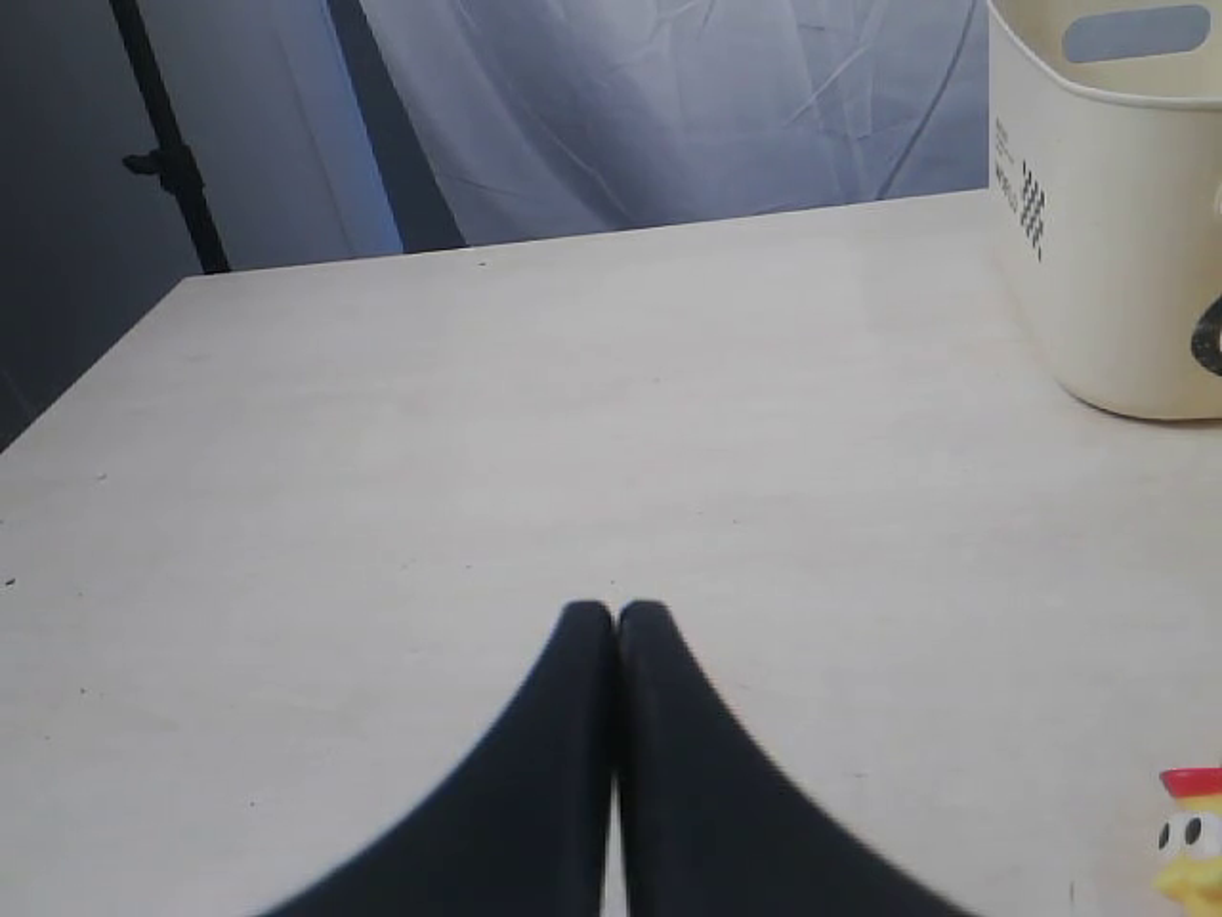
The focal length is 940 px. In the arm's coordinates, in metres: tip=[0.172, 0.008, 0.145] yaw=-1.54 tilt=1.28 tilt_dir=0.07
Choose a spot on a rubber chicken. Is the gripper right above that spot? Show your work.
Rubber chicken: pixel (1190, 839)
Spot straight below the gripper: below the image
Error right in the image ≈ 0.139 m
Error up in the image ≈ 0.063 m
Image right, in the arm's axes = (cos(yaw), sin(yaw)) = (cos(-1.54), sin(-1.54)) = (0.031, -1.000)
Image up, in the arm's axes = (-sin(yaw), cos(yaw)) = (1.000, 0.031)
Move = error right · image right + error up · image up = 0.139 · (0.031, -1.000) + 0.063 · (1.000, 0.031) = (0.067, -0.137) m
Target = tip + move = (0.172, 0.008) + (0.067, -0.137) = (0.239, -0.129) m
Distance to move = √(0.067² + (-0.137)²) = 0.153 m
Lined up (within 0.02 m)? 0.153 ≥ 0.02, so no
